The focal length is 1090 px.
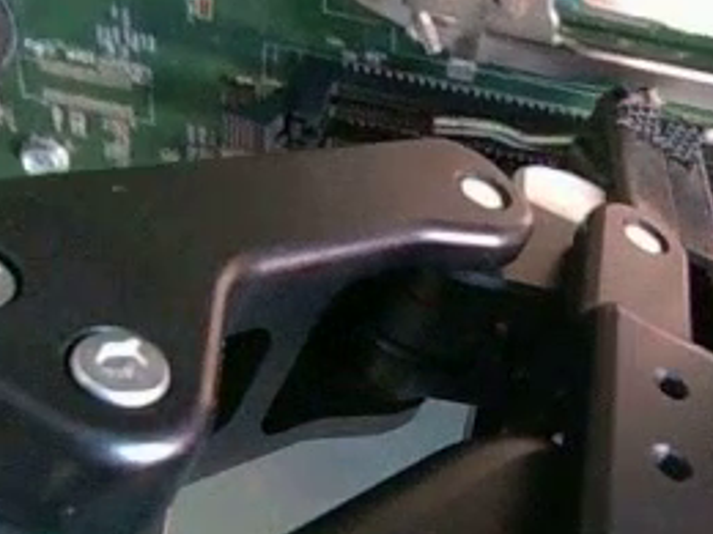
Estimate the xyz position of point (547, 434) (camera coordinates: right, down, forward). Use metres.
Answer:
(0.017, 0.014, 0.093)

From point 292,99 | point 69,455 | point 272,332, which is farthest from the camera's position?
point 292,99

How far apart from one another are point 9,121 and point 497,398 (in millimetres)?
112

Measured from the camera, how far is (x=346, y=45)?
0.541 ft

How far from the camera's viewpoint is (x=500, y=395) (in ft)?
0.370

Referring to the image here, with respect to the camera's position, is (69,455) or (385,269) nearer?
(69,455)

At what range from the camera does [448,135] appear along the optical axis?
0.546 ft

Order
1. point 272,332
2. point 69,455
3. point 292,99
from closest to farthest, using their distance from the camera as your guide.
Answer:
point 69,455, point 272,332, point 292,99

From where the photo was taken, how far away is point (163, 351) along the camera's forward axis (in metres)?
0.078

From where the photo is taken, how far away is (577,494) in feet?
0.252

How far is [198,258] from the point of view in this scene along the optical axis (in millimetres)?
87

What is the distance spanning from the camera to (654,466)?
3.12 inches

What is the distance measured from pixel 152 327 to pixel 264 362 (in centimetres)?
2.2

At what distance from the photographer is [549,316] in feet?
0.362

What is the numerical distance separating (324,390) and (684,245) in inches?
1.79

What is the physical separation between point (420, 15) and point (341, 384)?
0.062 m

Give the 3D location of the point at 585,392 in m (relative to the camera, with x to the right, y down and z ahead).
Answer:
(0.019, 0.010, 0.087)

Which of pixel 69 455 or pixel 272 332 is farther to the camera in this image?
pixel 272 332

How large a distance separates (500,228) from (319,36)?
68mm

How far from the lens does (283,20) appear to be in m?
0.165

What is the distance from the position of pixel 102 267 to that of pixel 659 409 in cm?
4.4

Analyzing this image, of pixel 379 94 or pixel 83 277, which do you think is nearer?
pixel 83 277

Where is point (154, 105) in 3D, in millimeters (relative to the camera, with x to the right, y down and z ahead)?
(-32, -26, 181)
